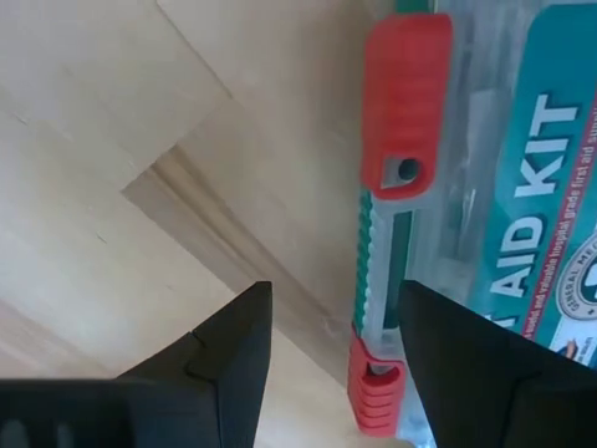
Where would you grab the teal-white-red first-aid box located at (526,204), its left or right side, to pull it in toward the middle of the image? Left
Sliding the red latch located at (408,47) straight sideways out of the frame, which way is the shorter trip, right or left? Right
